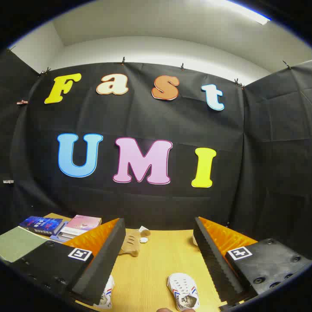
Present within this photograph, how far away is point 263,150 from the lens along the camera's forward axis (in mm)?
797

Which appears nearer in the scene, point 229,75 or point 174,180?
point 174,180

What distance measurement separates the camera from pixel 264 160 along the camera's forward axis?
0.77m

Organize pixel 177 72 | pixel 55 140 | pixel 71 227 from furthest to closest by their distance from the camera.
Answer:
1. pixel 177 72
2. pixel 55 140
3. pixel 71 227

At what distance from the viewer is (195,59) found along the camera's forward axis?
1.00 m

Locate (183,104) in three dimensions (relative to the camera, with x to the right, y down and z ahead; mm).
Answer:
(188, -410, 923)

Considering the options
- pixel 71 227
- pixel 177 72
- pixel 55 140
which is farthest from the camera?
pixel 177 72

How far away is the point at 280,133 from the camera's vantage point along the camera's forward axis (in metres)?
0.66

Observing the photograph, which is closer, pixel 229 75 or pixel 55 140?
pixel 55 140

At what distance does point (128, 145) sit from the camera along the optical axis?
86.7 centimetres

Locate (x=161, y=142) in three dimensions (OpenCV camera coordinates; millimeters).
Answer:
(33, -101, 886)

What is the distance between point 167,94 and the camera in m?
0.92

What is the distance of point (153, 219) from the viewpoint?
2.766 feet

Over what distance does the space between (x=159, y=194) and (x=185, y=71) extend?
3.593 ft

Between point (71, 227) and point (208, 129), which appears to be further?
point (208, 129)

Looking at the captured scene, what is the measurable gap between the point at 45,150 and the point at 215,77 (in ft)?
4.97

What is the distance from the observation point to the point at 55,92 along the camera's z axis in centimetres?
84.0

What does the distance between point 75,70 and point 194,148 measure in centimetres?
124.3

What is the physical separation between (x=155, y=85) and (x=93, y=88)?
1.493ft

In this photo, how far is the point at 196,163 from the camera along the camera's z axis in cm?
89.8

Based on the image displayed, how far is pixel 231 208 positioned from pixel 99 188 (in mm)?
971

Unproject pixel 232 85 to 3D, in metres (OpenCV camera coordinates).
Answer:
(0.670, -0.735, 0.992)

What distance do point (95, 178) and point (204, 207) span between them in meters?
0.76
